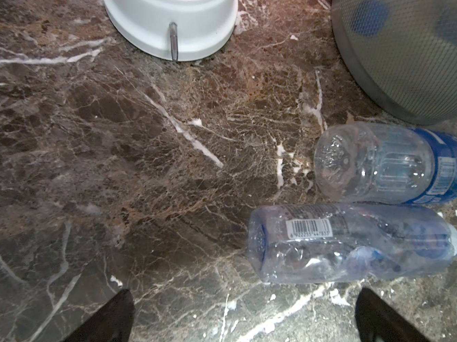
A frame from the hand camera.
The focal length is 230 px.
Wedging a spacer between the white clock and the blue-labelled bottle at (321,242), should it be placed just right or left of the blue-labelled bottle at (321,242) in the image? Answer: left
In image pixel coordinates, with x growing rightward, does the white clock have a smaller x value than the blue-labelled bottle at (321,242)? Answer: yes
